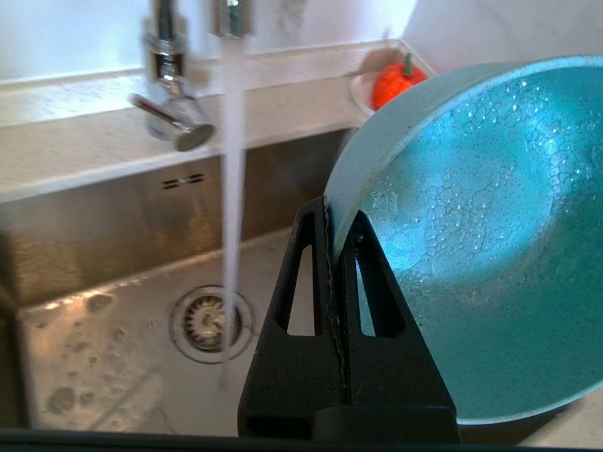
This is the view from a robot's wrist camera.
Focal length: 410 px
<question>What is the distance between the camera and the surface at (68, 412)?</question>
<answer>464 mm</answer>
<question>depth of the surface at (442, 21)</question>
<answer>578 mm</answer>
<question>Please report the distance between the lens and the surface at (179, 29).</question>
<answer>395 mm</answer>
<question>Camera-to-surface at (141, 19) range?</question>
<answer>418 mm</answer>
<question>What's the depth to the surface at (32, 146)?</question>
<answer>416 mm</answer>
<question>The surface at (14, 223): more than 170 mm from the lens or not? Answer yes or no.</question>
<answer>yes</answer>
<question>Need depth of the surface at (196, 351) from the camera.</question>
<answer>540 mm</answer>
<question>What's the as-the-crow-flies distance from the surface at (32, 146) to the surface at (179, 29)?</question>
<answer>195 mm</answer>
